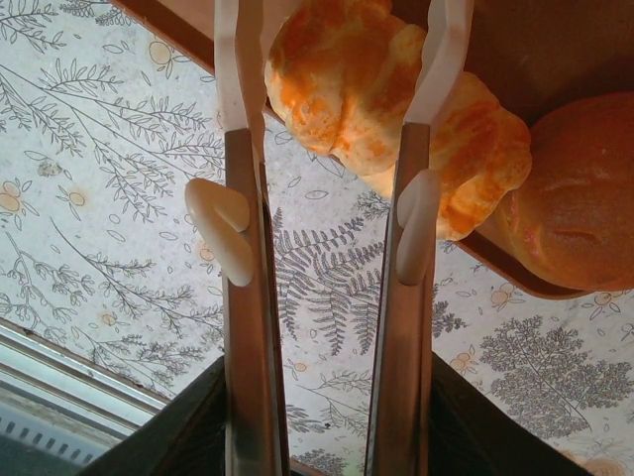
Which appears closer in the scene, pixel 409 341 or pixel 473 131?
pixel 409 341

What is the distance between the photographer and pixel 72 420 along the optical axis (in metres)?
0.311

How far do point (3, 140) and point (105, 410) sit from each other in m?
0.212

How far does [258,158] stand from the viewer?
90 millimetres

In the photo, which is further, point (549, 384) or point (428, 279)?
point (549, 384)

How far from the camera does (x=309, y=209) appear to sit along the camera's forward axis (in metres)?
0.211

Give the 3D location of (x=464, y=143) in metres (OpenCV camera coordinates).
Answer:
(0.053, -0.036, 0.141)

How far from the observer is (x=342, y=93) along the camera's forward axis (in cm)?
13.6

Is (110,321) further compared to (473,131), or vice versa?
(110,321)

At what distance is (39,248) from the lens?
23.4 cm

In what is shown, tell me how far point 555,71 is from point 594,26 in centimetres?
2.0

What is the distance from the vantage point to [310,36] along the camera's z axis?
12.8cm

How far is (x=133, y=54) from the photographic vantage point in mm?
177

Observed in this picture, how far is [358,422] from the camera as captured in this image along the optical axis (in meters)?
0.299

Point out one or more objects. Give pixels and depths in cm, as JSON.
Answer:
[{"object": "floral table cover", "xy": [109, 197], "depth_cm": 21.4}, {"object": "brown board", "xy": [515, 50], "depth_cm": 16.3}, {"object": "round bun", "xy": [575, 197], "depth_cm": 15.1}, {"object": "golden croissant", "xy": [347, 94], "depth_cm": 13.6}]

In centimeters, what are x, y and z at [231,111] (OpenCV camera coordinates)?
(-2.1, -3.1, 9.1)

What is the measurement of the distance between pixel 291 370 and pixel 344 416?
0.062 metres

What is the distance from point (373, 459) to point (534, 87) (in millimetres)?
170
